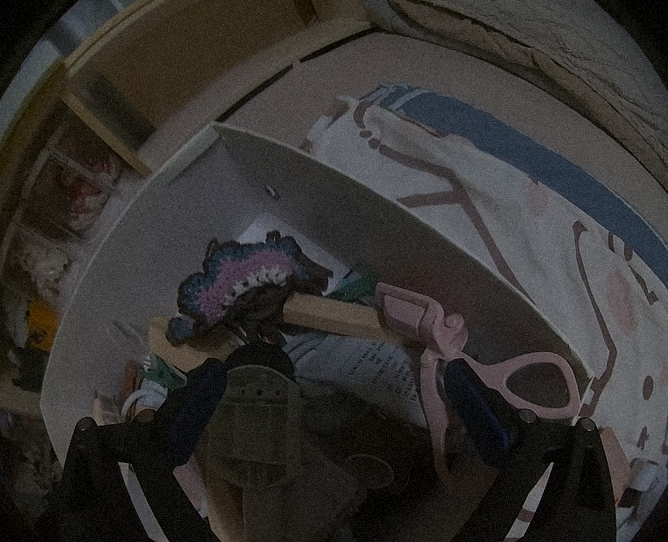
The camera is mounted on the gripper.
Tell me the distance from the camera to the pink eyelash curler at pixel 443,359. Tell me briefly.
105 millimetres.
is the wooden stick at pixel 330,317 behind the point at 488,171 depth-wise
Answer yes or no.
No
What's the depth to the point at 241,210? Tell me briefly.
213 millimetres from the camera.
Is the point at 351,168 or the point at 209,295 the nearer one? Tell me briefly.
Looks like the point at 209,295.
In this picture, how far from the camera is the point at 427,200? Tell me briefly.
209 millimetres from the camera.
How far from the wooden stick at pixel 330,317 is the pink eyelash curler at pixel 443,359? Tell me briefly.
I get 71 millimetres.
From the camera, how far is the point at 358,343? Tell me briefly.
Roughly 148 millimetres from the viewpoint.
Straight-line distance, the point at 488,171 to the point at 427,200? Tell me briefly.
roughly 66 millimetres
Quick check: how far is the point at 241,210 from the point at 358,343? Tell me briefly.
That's roughly 156 millimetres.
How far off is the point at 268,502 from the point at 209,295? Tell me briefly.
125 millimetres
